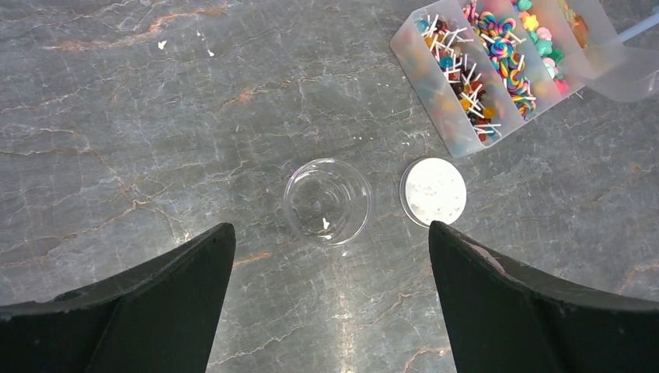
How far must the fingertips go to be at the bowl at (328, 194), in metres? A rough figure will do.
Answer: roughly 0.22 metres
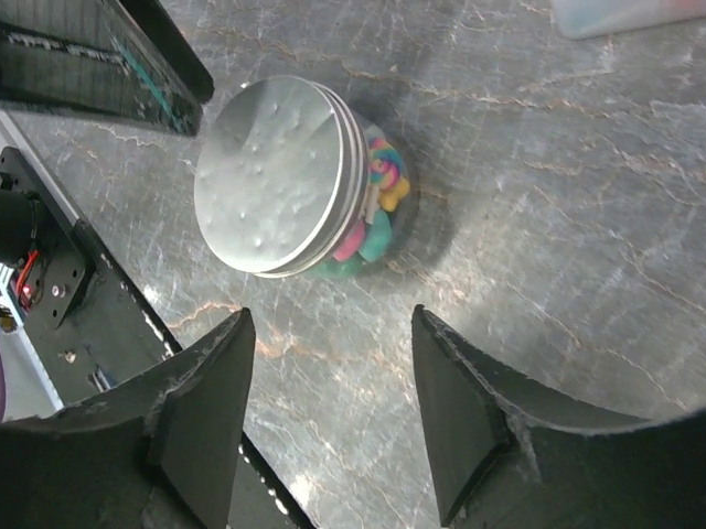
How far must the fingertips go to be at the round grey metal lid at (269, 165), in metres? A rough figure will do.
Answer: roughly 0.08 metres
